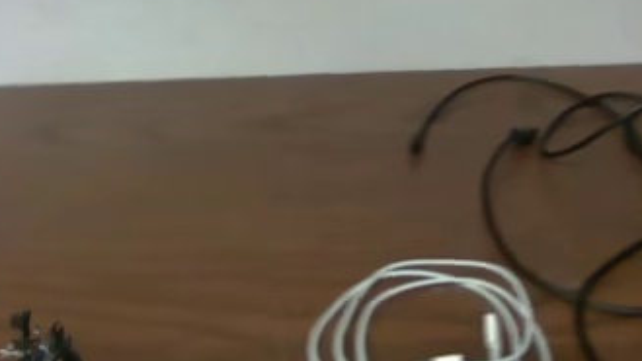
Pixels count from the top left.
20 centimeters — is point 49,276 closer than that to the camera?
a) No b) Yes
a) No
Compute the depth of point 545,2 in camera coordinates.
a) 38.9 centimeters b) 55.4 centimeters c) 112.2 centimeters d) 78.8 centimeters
b) 55.4 centimeters
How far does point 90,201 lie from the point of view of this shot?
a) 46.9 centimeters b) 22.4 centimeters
a) 46.9 centimeters
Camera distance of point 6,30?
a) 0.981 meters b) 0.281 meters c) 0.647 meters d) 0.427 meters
c) 0.647 meters
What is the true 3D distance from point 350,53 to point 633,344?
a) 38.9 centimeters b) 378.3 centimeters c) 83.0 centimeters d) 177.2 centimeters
a) 38.9 centimeters
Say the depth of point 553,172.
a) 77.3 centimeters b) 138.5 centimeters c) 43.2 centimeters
c) 43.2 centimeters
